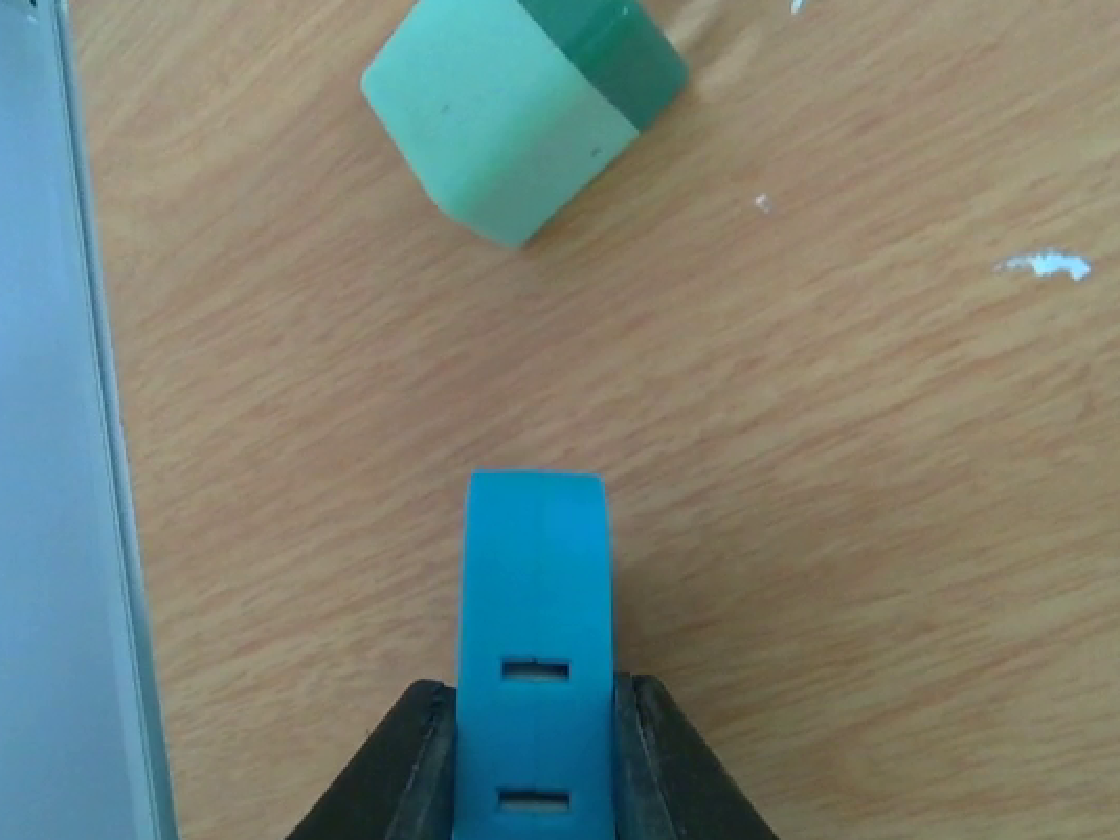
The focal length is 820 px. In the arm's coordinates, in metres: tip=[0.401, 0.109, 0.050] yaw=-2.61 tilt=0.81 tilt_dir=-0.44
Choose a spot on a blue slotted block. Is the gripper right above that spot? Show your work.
Blue slotted block: pixel (539, 566)
Spot straight below the gripper: (536, 724)
Error right in the picture ~ 0.005 m
Error up in the picture ~ 0.018 m
Picture right, in the arm's axes = (cos(yaw), sin(yaw)) = (cos(-2.61), sin(-2.61)) = (-0.862, -0.507)
Picture up, in the arm's axes = (-sin(yaw), cos(yaw)) = (0.507, -0.862)
Move = error right * picture right + error up * picture up = 0.005 * (-0.862, -0.507) + 0.018 * (0.507, -0.862) = (0.005, -0.018) m
New position = tip + move = (0.401, 0.109) + (0.005, -0.018) = (0.406, 0.091) m
Length of the move = sqrt(0.005**2 + (-0.018)**2) = 0.019 m
Lined up (within 0.02 m)? 0.019 < 0.02, so yes
